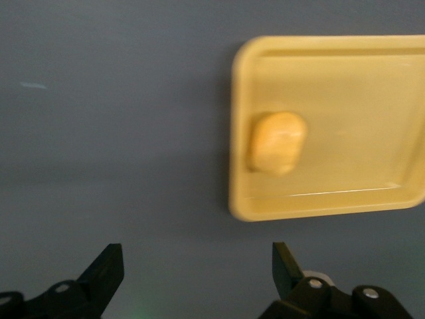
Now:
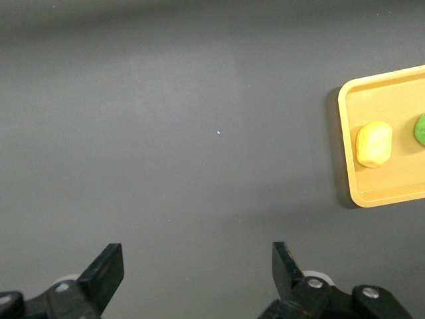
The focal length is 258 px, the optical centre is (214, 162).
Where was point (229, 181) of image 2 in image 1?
[62, 166]
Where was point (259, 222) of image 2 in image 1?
[111, 222]
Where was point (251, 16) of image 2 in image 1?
out of view
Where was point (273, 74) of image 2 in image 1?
out of view
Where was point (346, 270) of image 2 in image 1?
[220, 275]
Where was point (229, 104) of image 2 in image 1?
[50, 38]
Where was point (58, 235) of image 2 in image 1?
out of view
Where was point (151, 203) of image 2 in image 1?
out of view
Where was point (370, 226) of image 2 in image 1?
[255, 234]
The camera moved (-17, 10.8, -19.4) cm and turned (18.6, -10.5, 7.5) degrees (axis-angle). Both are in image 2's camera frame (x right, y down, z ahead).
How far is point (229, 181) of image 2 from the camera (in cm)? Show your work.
Match in image 1: (62, 166)
Lens distortion: small
With the camera's turn undone = (62, 166) rotated by (-18.6, 10.5, -7.5) degrees = (119, 266)
Shift in x = 119 − 229 = -110 px
Pixels from centre = 119 − 214 = -95 px
Depth = (focal length × move right − pixels from centre × move ahead) / shift = (258 × (-17) − (-95) × (-19.4)) / (-110) = (-4386 − 1843) / (-110) = -6229 / (-110) = 56.6 cm
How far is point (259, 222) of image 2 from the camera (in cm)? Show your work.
Match in image 1: (111, 222)
Lens distortion: small
With the camera's turn undone = (111, 222) rotated by (-18.6, 10.5, -7.5) degrees = (167, 327)
Shift in y = 327 − 222 = 105 px
Pixels from centre = 327 − 162 = 165 px
Depth = (focal length × move down − pixels from centre × move ahead) / shift = (258 × 10.8 − 165 × (-19.4)) / 105 = (2786.4 − (-3201)) / 105 = 5987.4 / 105 = 57.0 cm
